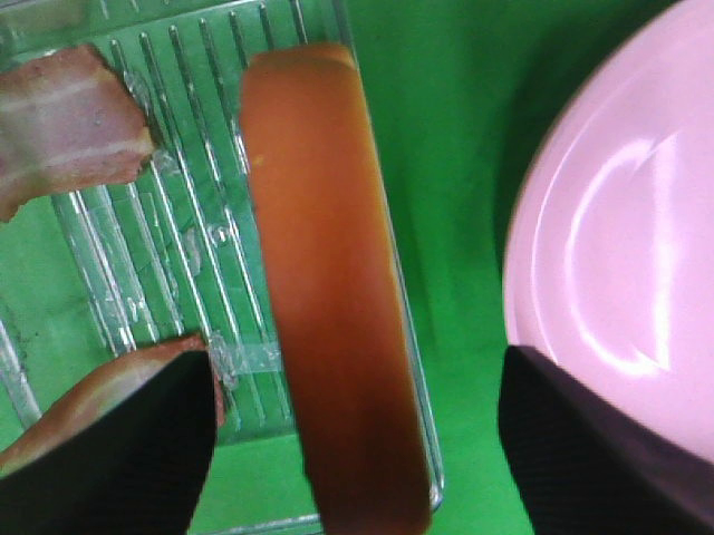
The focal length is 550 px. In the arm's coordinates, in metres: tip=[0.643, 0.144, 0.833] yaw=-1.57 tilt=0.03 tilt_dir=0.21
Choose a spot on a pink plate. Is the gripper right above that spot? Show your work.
Pink plate: at (608, 283)
Spot straight below the gripper: (352, 240)
Error right in the image ≈ 0.099 m
Error up in the image ≈ -0.012 m
Image right, in the arm's axes = (cos(yaw), sin(yaw)) = (cos(-1.57), sin(-1.57)) = (0.001, -1.000)
Image up, in the arm's axes = (-sin(yaw), cos(yaw)) = (1.000, 0.001)
Move = error right * image right + error up * image up = 0.099 * (0.001, -1.000) + (-0.012) * (1.000, 0.001) = (-0.012, -0.099) m
Goal = tip + move = (0.643, 0.144) + (-0.012, -0.099) = (0.631, 0.045) m
Length of the move = sqrt((-0.012)^2 + (-0.099)^2) = 0.100 m
Lined up (within 0.02 m)? 0.100 >= 0.02, so no
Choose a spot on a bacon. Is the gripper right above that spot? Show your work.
Bacon: at (73, 125)
Spot straight below the gripper: (352, 240)
Error right in the image ≈ -0.102 m
Error up in the image ≈ 0.042 m
Image right, in the arm's axes = (cos(yaw), sin(yaw)) = (cos(-1.57), sin(-1.57)) = (0.001, -1.000)
Image up, in the arm's axes = (-sin(yaw), cos(yaw)) = (1.000, 0.001)
Move = error right * image right + error up * image up = -0.102 * (0.001, -1.000) + 0.042 * (1.000, 0.001) = (0.042, 0.102) m
Goal = tip + move = (0.643, 0.144) + (0.042, 0.102) = (0.685, 0.246) m
Length of the move = sqrt(0.042^2 + 0.102^2) = 0.110 m
Lined up (within 0.02 m)? 0.110 >= 0.02, so no
